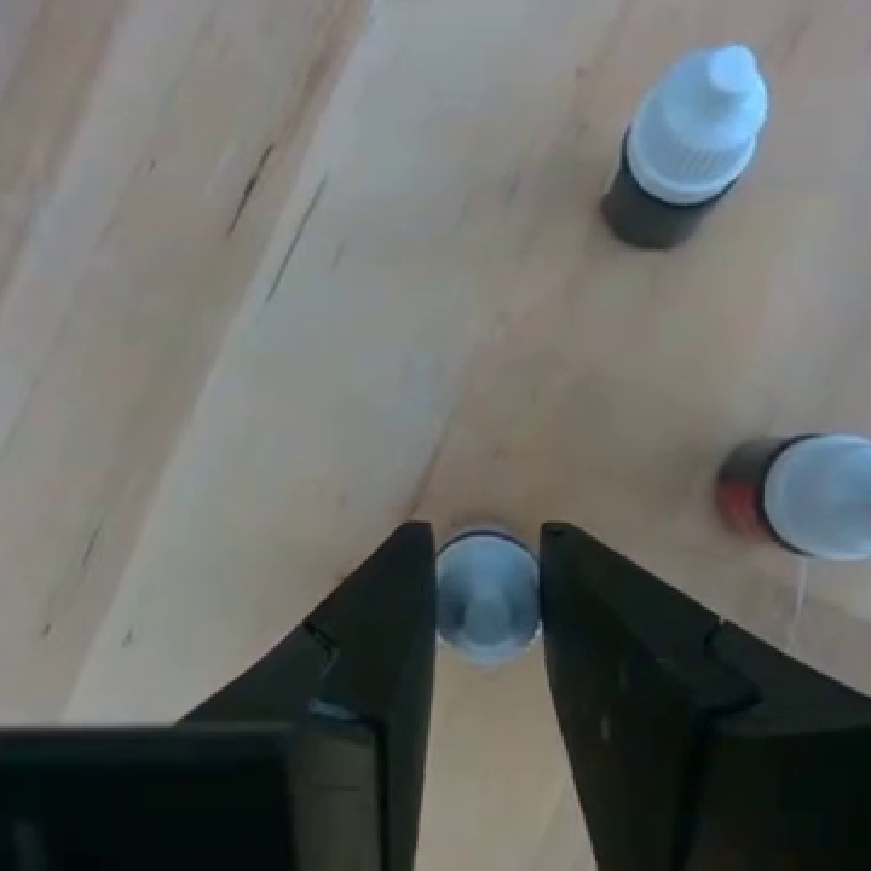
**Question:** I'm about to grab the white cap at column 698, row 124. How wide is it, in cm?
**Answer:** 2.2 centimetres

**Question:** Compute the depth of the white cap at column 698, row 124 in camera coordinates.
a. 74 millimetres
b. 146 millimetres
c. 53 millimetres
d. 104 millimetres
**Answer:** d

